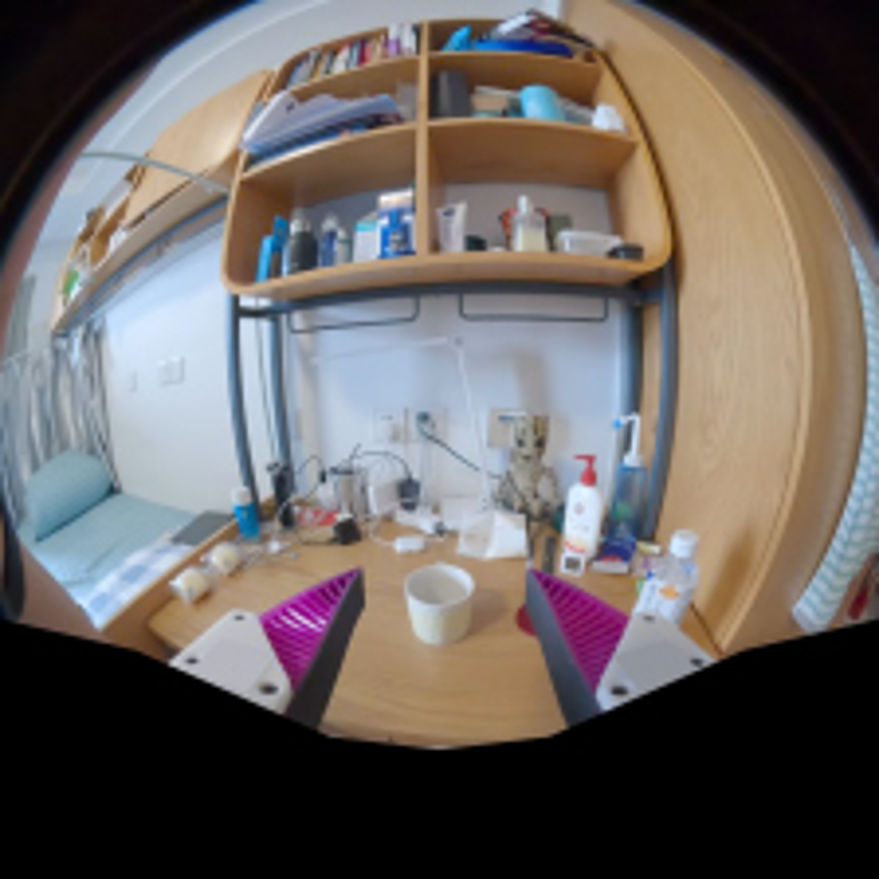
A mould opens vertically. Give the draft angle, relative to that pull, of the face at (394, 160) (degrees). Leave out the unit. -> 89
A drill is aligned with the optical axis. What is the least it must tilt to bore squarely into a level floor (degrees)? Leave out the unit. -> 75
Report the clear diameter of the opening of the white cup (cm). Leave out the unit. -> 8.3
